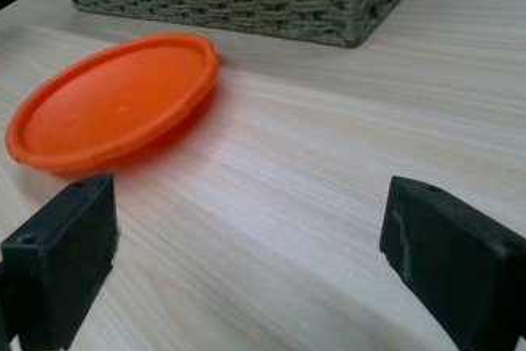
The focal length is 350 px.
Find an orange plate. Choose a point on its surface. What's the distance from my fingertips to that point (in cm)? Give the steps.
Where the fingertips would meet: pixel (242, 186), depth ~ 11.2 cm
Orange plate: pixel (121, 96), depth ~ 25.7 cm
Forward = object depth - fingertip depth = 25.7 - 11.2 = 14.5 cm
Right of the fingertips ~ -7.8 cm
Down from the fingertips ~ -5.8 cm
Straight-line distance = sqrt(forward**2 + right**2 + down**2) = sqrt(14.5**2 + (-7.8)**2 + (-5.8)**2) = 17.5 cm
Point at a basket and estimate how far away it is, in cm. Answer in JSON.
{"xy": [325, 10], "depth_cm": 21.2}
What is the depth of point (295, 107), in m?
0.198
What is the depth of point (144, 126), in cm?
17.9
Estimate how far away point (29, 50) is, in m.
0.404
